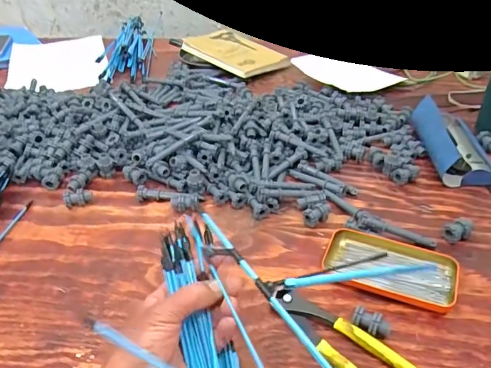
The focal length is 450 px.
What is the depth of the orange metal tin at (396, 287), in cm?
51.9
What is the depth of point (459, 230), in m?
0.546
